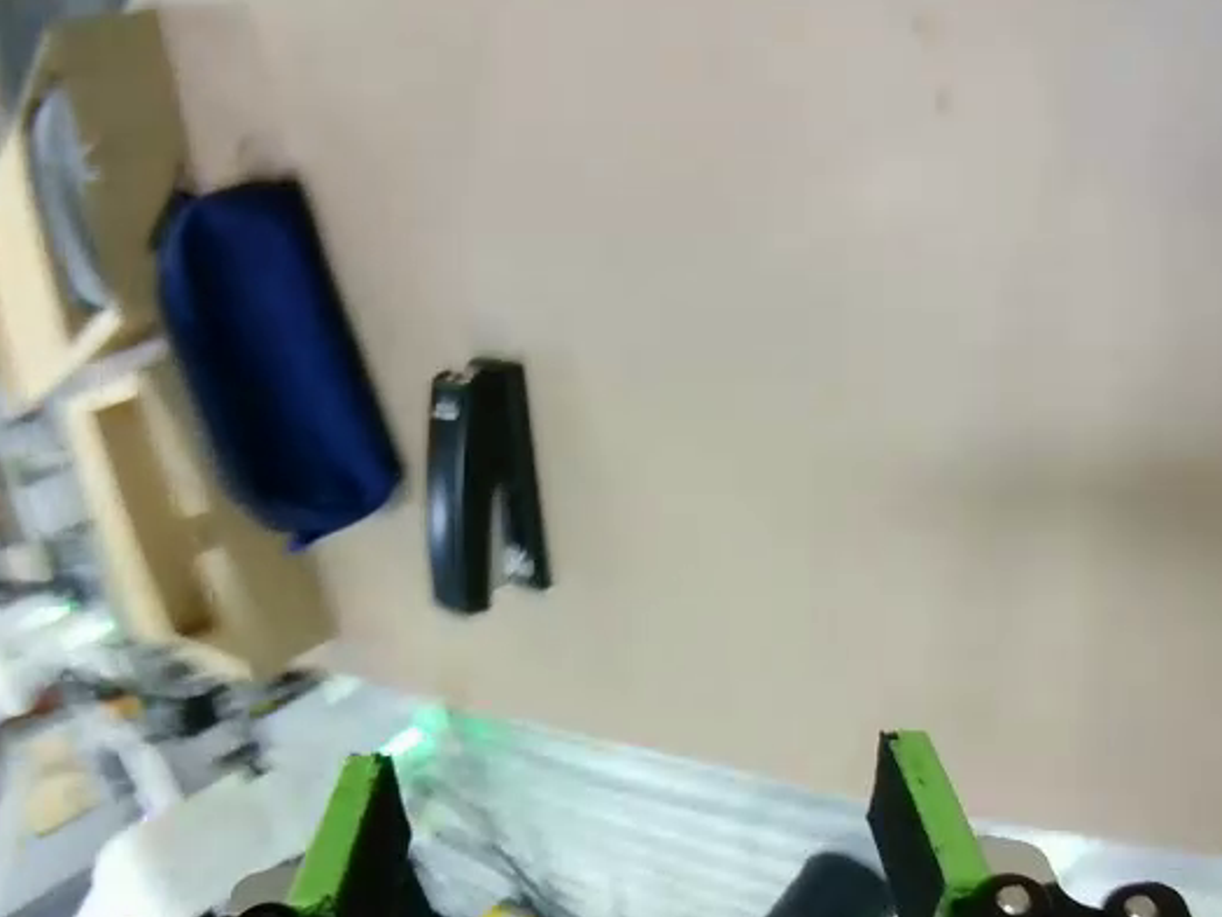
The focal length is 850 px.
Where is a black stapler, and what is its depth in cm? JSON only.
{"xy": [483, 479], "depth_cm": 38.2}
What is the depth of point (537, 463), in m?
0.404
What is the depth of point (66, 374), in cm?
63.5
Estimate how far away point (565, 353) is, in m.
0.362
